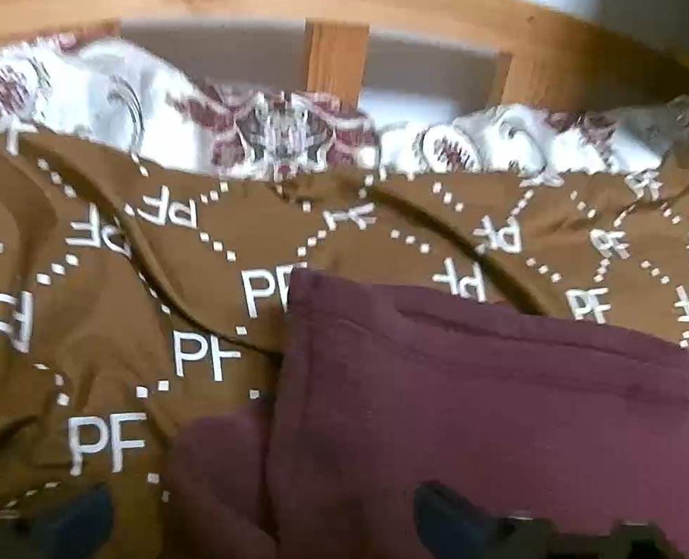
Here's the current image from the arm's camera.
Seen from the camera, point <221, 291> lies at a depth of 24.7 cm.
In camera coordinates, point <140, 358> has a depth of 21.2 cm.
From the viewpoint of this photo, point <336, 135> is 39.1 cm away.
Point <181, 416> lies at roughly 20.3 cm from the camera.
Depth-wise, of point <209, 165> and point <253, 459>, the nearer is point <253, 459>.
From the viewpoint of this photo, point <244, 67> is 38.9 cm away.
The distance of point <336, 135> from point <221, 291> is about 19.1 cm.
